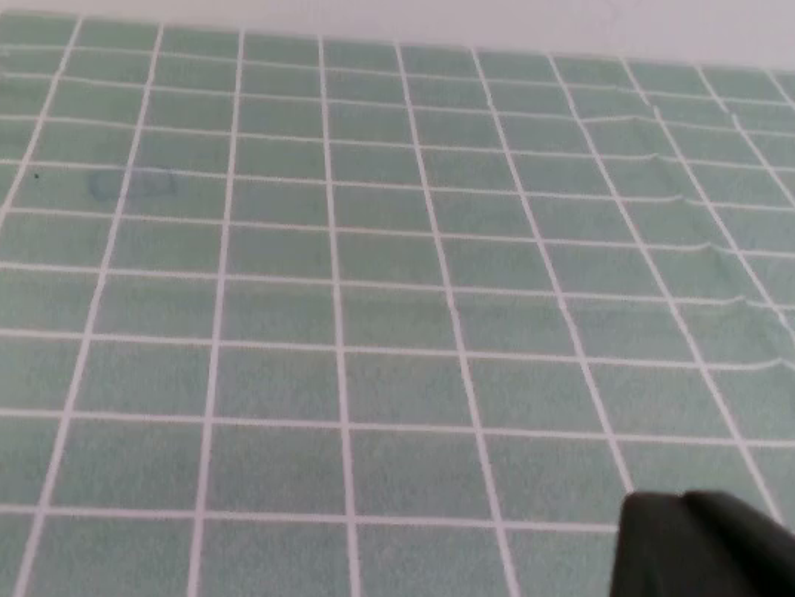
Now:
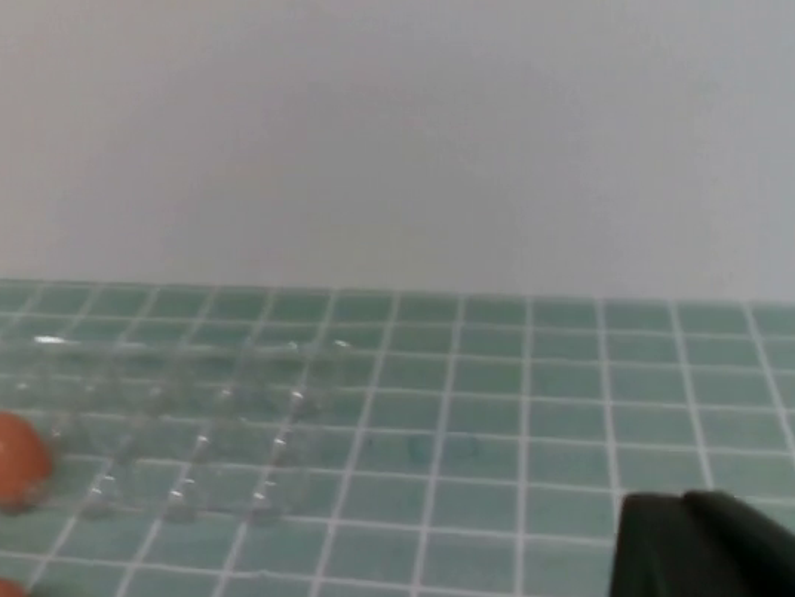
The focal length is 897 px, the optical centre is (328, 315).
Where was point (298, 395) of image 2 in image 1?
out of view
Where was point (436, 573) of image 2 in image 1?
[117, 319]
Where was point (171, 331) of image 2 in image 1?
out of view
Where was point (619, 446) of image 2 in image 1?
[338, 184]
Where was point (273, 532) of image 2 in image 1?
out of view
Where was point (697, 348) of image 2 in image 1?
[422, 89]
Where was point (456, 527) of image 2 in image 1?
[144, 269]
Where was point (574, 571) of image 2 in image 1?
[284, 310]
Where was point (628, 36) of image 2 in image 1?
out of view
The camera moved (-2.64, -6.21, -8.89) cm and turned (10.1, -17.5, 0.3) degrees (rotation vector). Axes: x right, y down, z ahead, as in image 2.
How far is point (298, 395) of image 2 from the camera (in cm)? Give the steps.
Match in image 1: out of view, so can't triangulate
Depth ≈ 57.3 cm
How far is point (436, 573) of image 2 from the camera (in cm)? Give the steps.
Match in image 1: (117, 319)
Lens distortion: small
Corrected for the turn = (117, 319) rotated by (-10.1, 17.5, -0.3) degrees = (395, 478)
Parallax in y = 478 - 573 = -95 px
Pixels from centre = 478 - 315 = 163 px
Depth = (focal length × move down - pixels from centre × move ahead) / parallax = (897 × (-6.21) - 163 × (-8.89)) / (-95) = (-5570.37 - (-1449.07)) / (-95) = -4121.3 / (-95) = 43.4 cm
